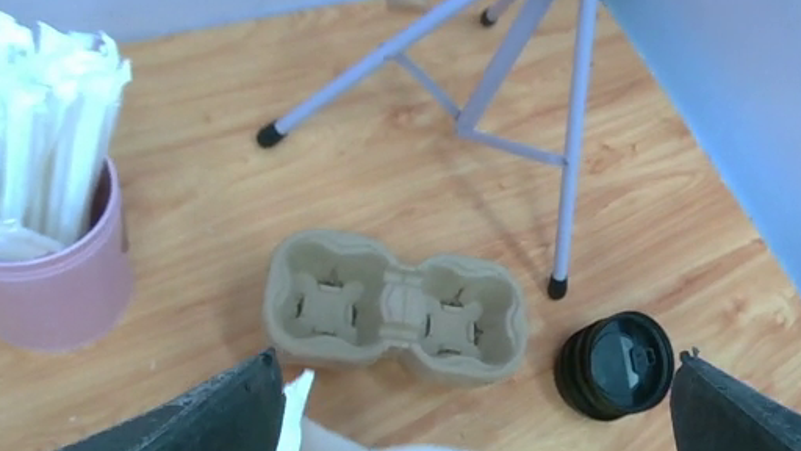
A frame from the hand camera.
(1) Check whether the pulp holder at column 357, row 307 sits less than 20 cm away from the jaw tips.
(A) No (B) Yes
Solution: A
